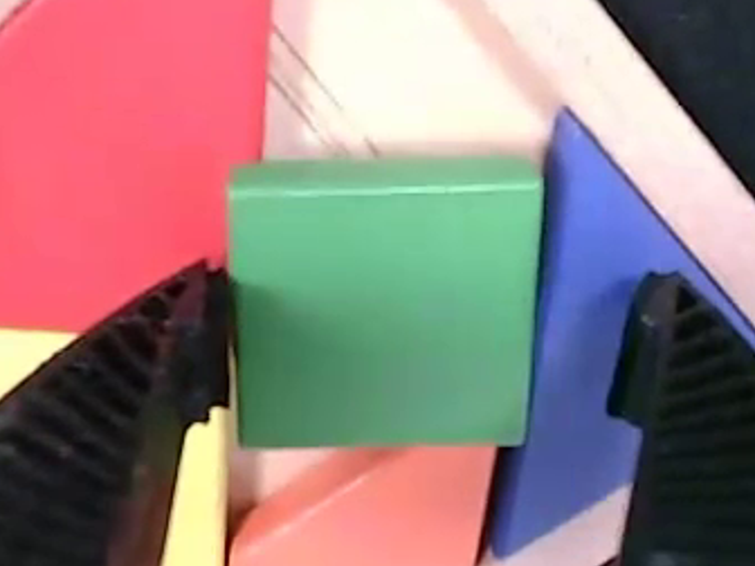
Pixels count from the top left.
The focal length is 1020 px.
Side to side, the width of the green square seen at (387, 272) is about 3.7 cm.
